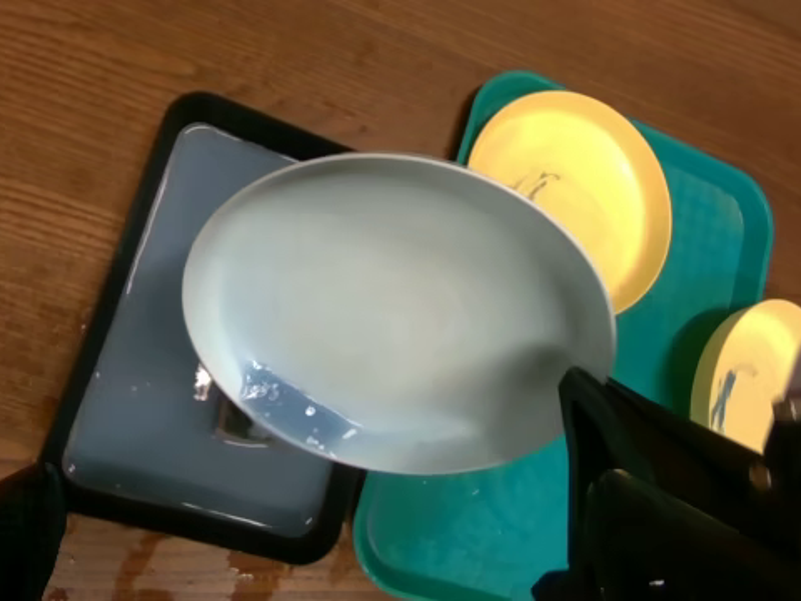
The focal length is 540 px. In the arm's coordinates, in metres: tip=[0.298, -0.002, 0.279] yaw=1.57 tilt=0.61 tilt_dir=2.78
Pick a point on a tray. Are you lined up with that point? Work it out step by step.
Tray: pixel (461, 535)
Where the gripper would land if it went straight down: (236, 408)
Offset right in the image ≈ 0.176 m
Offset up in the image ≈ -0.104 m
Image right, in the arm's axes = (cos(yaw), sin(yaw)) = (cos(1.57), sin(1.57)) = (0.001, 1.000)
Image up, in the arm's axes = (-sin(yaw), cos(yaw)) = (-1.000, 0.001)
Move = offset right × image right + offset up × image up = 0.176 × (0.001, 1.000) + (-0.104) × (-1.000, 0.001) = (0.104, 0.176) m
New position = tip + move = (0.298, -0.002) + (0.104, 0.176) = (0.402, 0.174) m
Distance to move = √(0.104² + 0.176²) = 0.204 m
Lined up (within 0.02 m)? 0.204 ≥ 0.02, so no
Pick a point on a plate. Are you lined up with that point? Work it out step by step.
Plate: pixel (561, 149)
Where the gripper would land if it went straight down: (236, 408)
Offset right in the image ≈ 0.270 m
Offset up in the image ≈ 0.200 m
Image right, in the arm's axes = (cos(yaw), sin(yaw)) = (cos(1.57), sin(1.57)) = (0.001, 1.000)
Image up, in the arm's axes = (-sin(yaw), cos(yaw)) = (-1.000, 0.001)
Move = offset right × image right + offset up × image up = 0.270 × (0.001, 1.000) + 0.200 × (-1.000, 0.001) = (-0.200, 0.270) m
New position = tip + move = (0.298, -0.002) + (-0.200, 0.270) = (0.098, 0.268) m
Distance to move = √((-0.200)² + 0.270²) = 0.336 m
Lined up (within 0.02 m)? 0.336 ≥ 0.02, so no
